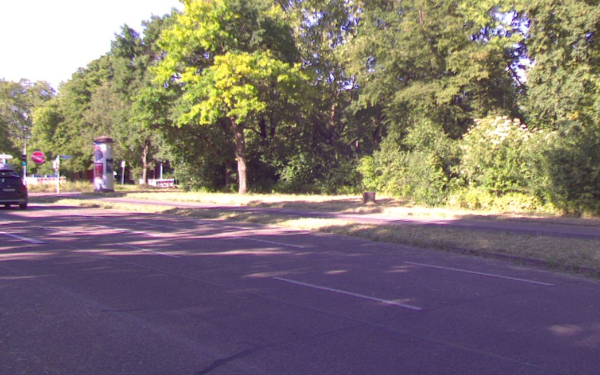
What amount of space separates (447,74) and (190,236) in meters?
20.7

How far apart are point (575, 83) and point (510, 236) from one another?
6352mm

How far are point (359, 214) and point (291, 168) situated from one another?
18559 mm

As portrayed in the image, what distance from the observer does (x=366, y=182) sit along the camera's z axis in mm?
31354

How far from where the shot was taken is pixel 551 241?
12110 millimetres

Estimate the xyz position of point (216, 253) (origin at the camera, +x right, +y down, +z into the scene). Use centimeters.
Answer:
(-172, 132, 1228)

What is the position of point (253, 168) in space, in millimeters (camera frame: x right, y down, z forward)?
(-3263, -1356, 41692)

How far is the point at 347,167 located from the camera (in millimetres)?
33855

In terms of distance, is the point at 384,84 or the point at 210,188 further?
the point at 210,188

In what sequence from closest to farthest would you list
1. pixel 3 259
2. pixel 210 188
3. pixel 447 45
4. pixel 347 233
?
pixel 3 259, pixel 347 233, pixel 447 45, pixel 210 188

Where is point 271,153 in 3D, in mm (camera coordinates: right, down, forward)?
(-2012, -2344, 41378)

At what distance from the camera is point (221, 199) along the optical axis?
3319 centimetres

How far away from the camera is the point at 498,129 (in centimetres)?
2422

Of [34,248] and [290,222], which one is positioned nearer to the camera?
[34,248]

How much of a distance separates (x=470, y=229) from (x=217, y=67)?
21464 mm

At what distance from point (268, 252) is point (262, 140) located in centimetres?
3638

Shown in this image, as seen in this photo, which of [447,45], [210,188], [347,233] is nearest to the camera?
[347,233]

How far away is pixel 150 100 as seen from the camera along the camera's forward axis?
3149cm

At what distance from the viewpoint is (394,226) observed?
16947 millimetres

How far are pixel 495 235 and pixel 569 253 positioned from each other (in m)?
2.92

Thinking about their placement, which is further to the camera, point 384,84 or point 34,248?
point 384,84

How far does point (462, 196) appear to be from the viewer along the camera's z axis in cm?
2196

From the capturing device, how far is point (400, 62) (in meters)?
30.4
